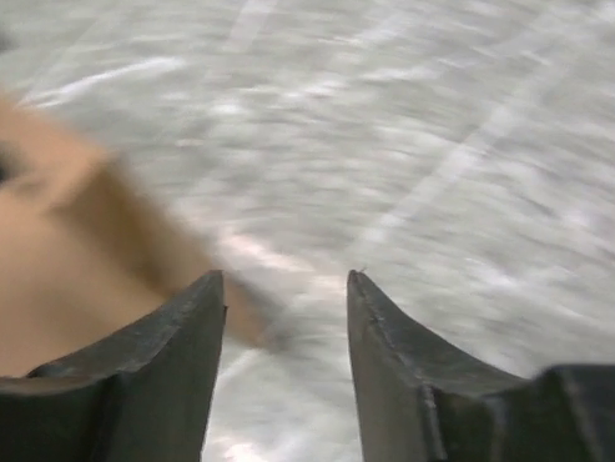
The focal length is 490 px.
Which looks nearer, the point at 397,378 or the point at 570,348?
the point at 397,378

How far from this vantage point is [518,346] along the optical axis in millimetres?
250

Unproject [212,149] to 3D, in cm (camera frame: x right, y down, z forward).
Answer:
(-6.4, -5.5, 33.0)

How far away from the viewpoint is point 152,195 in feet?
1.082

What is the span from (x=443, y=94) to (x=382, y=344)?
0.249 m

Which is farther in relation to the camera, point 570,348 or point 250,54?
point 250,54

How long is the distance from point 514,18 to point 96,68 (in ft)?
1.006

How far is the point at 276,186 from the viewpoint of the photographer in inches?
12.19

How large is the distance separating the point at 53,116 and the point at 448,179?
29.9 cm

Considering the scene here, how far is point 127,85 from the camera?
366 mm

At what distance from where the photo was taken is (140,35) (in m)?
0.381

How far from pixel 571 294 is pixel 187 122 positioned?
26.1 cm

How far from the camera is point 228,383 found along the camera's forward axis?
27.7cm

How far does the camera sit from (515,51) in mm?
302

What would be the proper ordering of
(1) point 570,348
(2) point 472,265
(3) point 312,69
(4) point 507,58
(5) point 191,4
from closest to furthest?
(1) point 570,348
(2) point 472,265
(4) point 507,58
(3) point 312,69
(5) point 191,4

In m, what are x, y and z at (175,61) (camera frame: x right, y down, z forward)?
(-0.099, -0.127, 0.363)

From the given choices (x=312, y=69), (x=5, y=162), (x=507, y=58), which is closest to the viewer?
(x=5, y=162)

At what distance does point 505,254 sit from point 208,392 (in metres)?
0.196

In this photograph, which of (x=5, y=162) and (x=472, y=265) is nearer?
(x=5, y=162)

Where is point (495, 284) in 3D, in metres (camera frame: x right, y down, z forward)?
(0.100, 0.028, 0.262)

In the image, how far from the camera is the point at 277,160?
12.43 inches

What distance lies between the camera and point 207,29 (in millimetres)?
366

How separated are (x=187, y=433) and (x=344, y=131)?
240 mm
